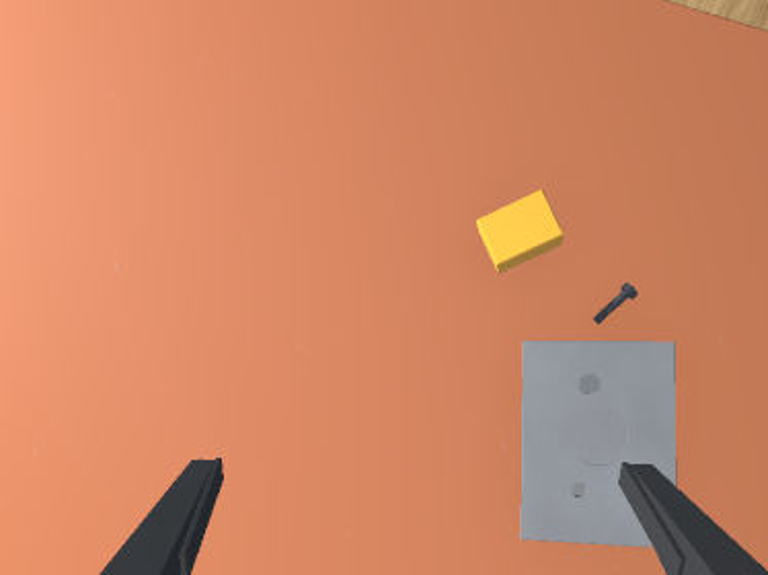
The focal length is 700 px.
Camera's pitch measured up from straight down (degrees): 14
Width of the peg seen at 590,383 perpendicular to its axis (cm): 1.2
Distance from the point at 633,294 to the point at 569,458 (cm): 11.5
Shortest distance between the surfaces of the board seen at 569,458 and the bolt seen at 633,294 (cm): 1.2
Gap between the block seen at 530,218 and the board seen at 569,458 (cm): 5.0
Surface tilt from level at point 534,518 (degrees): 0
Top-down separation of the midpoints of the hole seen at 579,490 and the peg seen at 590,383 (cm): 6.8
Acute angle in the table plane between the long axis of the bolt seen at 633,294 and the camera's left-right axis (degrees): 42
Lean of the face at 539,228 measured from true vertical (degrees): 89
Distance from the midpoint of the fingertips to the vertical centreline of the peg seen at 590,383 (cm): 6.6
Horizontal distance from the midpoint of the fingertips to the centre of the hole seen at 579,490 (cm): 7.0
